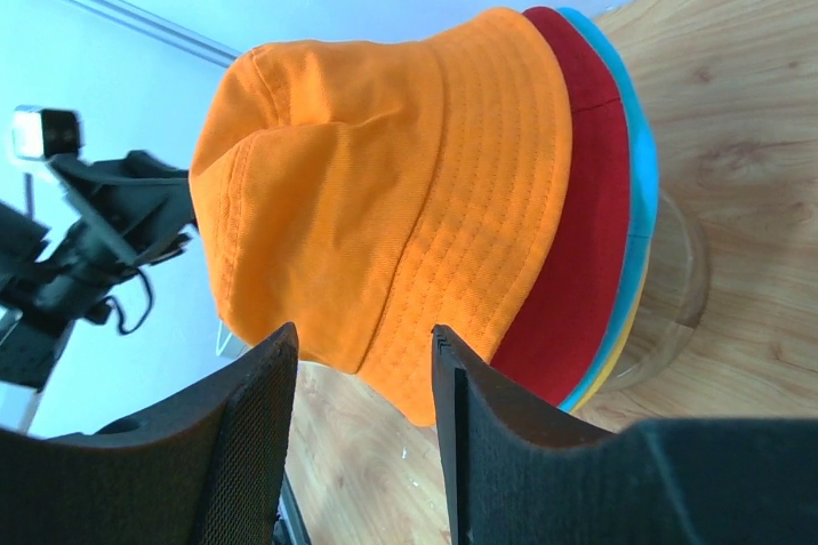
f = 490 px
To push the brim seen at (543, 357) away from the orange hat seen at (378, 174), which side of the brim does my hand go on, left or right, from the camera's view?
=> Left.
To slide the brim until it touches the orange hat, which way, left or right, must the brim be pushed as seen in the image?
=> Left.
In a y-up frame laid over the photo, is the y component of the offset vector from the orange hat toward the brim positive or negative?
=> Negative.
